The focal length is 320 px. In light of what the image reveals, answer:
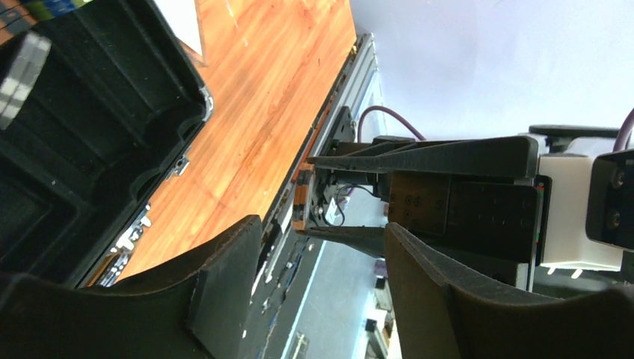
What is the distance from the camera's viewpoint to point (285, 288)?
0.396 metres

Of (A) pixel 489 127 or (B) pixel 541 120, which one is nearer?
(B) pixel 541 120

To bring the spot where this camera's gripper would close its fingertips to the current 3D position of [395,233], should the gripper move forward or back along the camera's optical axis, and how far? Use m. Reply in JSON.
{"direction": "back", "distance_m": 0.030}

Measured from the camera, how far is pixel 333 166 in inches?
7.56

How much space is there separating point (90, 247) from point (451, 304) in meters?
0.154

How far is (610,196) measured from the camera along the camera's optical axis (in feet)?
0.481

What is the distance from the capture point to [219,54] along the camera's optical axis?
0.265 metres

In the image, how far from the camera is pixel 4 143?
12.8 cm

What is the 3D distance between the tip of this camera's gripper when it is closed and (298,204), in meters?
0.030

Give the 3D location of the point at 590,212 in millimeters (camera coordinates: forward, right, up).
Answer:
(159, 133, -15)

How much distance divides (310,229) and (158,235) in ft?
0.374

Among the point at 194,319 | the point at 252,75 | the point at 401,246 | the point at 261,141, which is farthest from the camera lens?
the point at 261,141

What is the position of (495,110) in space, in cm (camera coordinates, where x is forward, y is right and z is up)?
(67.9, 36.6, 15.3)

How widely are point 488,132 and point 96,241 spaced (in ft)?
2.506

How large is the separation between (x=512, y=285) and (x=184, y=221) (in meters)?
0.220

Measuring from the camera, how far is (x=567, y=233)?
16.5 cm

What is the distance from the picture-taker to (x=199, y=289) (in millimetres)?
72

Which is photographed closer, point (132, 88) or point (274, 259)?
point (132, 88)

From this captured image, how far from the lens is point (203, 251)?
0.096 metres

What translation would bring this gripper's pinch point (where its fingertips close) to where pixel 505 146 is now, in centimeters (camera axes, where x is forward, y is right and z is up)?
(1.6, 9.5, 3.7)

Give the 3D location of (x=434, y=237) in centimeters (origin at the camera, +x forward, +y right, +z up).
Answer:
(20.4, 7.0, -3.5)

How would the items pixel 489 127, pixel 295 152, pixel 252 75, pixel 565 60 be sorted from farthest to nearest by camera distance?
pixel 489 127 → pixel 565 60 → pixel 295 152 → pixel 252 75

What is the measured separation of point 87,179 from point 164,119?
0.181 feet

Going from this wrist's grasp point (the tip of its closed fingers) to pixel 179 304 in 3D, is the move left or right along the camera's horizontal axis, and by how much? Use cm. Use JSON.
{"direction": "left", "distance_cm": 2.7}

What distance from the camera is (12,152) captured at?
13.1 centimetres

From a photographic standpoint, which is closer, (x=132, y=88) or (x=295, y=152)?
(x=132, y=88)

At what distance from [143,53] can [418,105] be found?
2.116 ft
